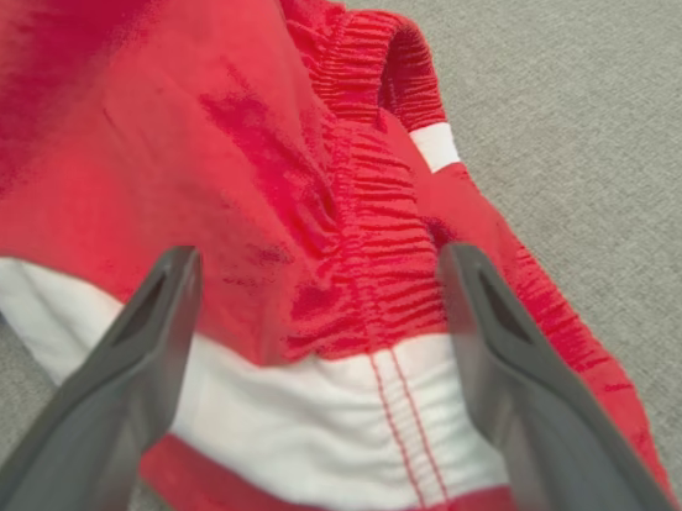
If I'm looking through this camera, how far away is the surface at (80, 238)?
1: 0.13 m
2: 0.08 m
1
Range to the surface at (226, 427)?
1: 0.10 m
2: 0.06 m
1
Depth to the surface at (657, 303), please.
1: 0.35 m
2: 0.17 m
2
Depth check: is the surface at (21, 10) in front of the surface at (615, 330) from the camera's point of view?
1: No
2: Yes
2
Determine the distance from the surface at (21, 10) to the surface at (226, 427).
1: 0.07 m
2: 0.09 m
2
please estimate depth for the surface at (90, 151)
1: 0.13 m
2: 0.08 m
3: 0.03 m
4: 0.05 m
1
